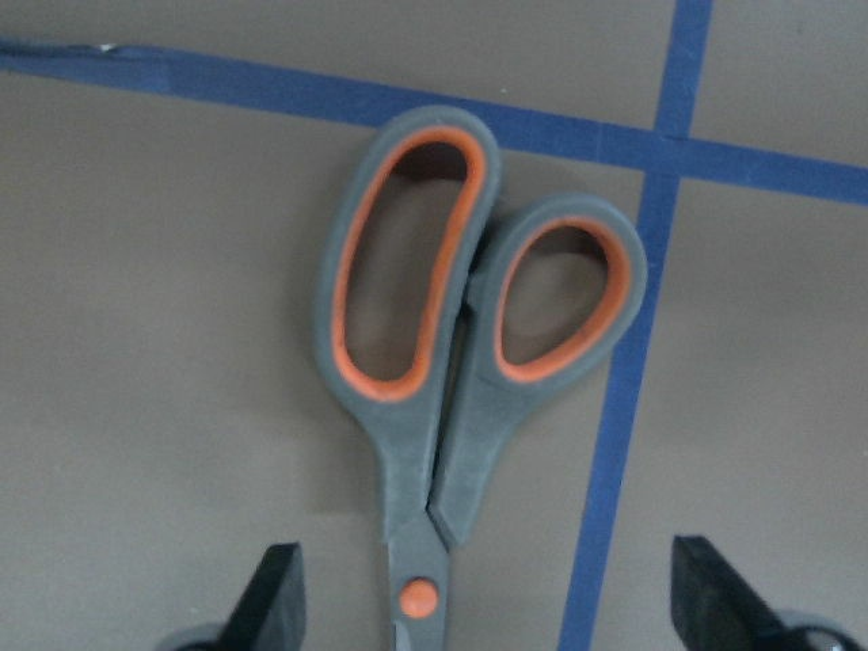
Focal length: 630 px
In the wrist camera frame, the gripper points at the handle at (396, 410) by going up.
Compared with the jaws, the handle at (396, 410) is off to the left.
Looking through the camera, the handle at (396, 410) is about six inches away.
